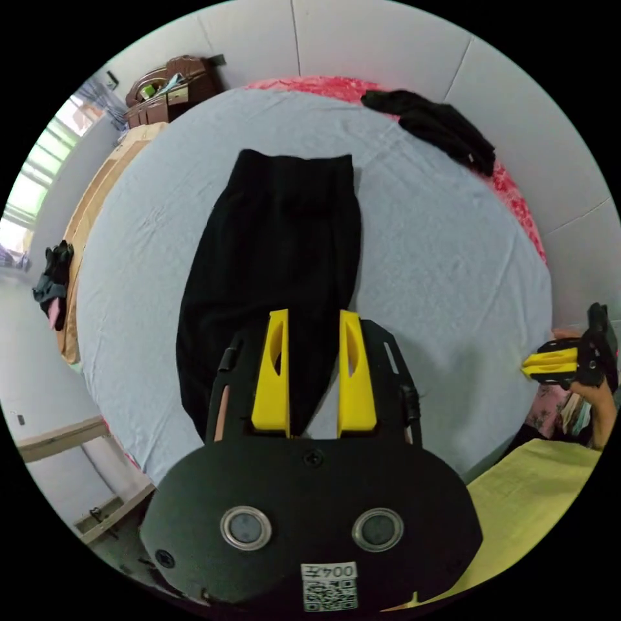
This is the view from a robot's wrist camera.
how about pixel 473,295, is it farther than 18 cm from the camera yes
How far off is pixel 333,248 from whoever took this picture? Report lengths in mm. Close to 250 mm.
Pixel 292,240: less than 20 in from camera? yes
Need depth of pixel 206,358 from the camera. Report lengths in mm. It's about 249 mm away.
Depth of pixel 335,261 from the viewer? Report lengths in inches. Pixel 335,261 sits about 9.8 in away.
